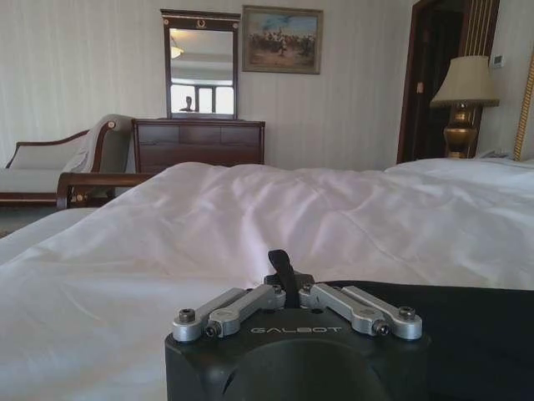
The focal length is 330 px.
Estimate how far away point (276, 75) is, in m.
3.387
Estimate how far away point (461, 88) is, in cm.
222.8
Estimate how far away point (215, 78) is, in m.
3.278
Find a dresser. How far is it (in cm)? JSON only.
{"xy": [165, 144], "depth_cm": 291.1}
